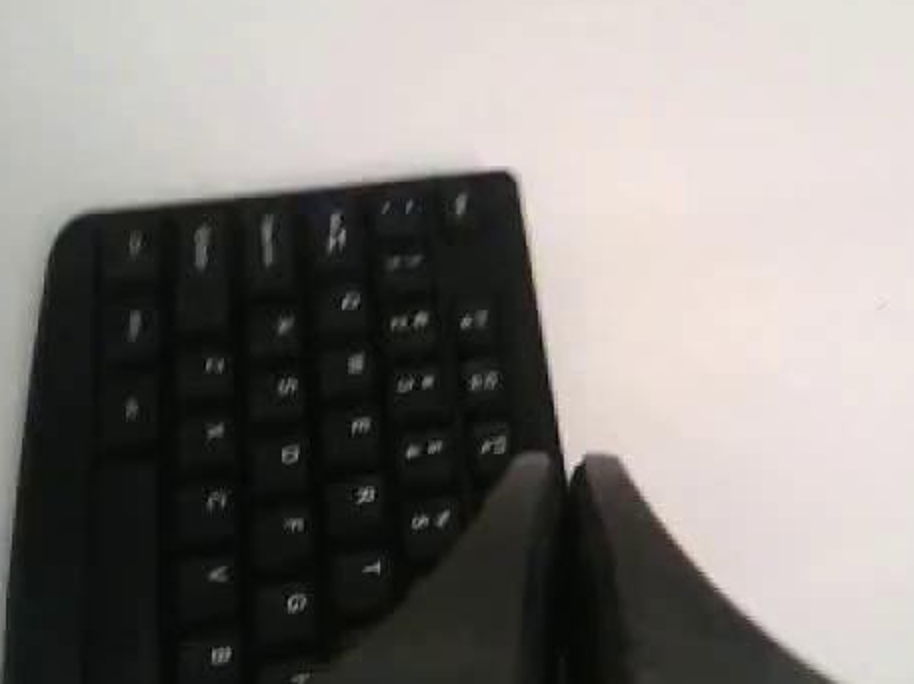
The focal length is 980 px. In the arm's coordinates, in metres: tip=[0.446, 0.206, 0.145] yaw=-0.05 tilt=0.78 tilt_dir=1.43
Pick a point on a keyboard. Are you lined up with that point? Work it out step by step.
Keyboard: pixel (289, 387)
Spot straight below the gripper: (488, 669)
Error right in the image ≈ -0.060 m
Error up in the image ≈ 0.071 m
Image right, in the arm's axes = (cos(yaw), sin(yaw)) = (cos(-0.05), sin(-0.05)) = (0.999, -0.050)
Image up, in the arm's axes = (-sin(yaw), cos(yaw)) = (0.050, 0.999)
Move = error right * image right + error up * image up = -0.060 * (0.999, -0.050) + 0.071 * (0.050, 0.999) = (-0.056, 0.074) m
Target = tip + move = (0.446, 0.206) + (-0.056, 0.074) = (0.390, 0.280) m
Distance to move = sqrt((-0.056)^2 + 0.074^2) = 0.093 m
Lined up (within 0.02 m)? 0.093 >= 0.02, so no
